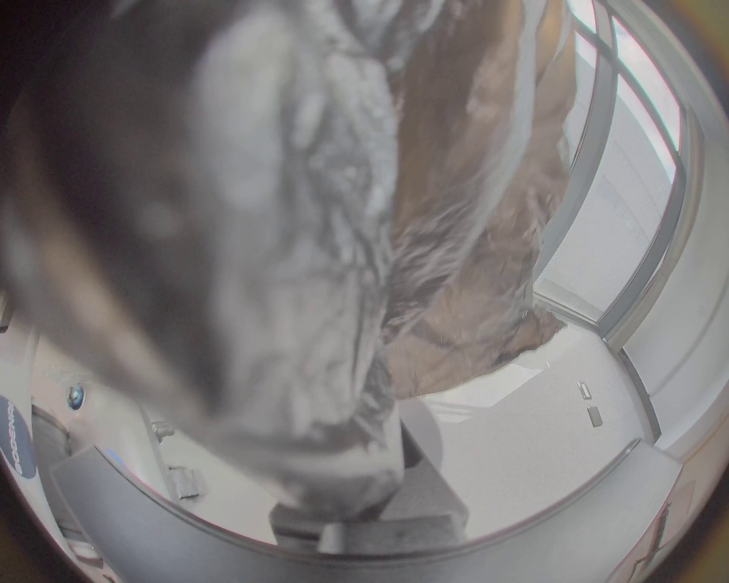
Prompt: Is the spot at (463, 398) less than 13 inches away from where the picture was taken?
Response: no

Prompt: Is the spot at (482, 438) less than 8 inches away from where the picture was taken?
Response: no

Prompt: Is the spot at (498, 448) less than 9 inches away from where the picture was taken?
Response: no

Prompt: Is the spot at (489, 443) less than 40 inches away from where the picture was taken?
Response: yes

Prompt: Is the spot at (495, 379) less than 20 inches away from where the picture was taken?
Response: no

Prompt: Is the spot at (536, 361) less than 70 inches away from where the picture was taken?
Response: yes

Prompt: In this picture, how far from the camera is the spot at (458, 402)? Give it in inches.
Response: 21.2 inches

